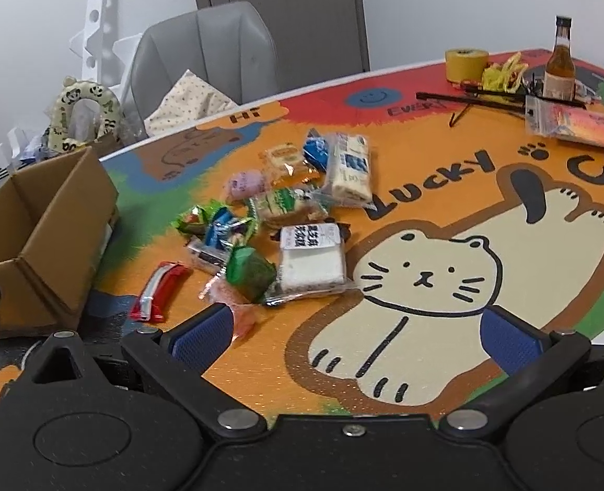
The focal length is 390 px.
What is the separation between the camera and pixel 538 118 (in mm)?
430

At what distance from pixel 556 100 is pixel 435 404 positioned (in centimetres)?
50.7

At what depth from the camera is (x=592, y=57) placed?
0.652 m

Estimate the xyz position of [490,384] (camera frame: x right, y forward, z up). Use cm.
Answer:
(12.1, 22.5, -9.4)

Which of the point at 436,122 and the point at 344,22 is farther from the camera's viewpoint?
the point at 344,22

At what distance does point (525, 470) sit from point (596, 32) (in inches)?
39.07

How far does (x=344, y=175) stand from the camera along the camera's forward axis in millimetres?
388

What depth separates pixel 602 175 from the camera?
350 millimetres

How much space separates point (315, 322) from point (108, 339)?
193 millimetres

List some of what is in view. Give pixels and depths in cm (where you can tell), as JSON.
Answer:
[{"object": "red packet", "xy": [159, 291], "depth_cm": 33.6}, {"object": "empty cardboard box", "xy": [37, 235], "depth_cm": 29.3}, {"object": "orange packet", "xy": [233, 302]}, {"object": "tape roll", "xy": [465, 63], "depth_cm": 57.4}, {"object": "small brown bottle", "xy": [559, 67], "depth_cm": 45.2}]

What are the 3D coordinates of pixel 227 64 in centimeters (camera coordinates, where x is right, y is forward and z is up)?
(-25.1, 113.0, 56.4)

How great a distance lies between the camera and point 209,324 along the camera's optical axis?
0.117 meters

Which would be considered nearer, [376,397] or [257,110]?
[376,397]

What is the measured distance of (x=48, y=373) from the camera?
0.074 metres

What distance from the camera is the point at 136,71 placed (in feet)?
3.455

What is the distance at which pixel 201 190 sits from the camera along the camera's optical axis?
0.485 m

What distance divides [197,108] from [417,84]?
0.727 metres

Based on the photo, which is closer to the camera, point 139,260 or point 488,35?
point 139,260
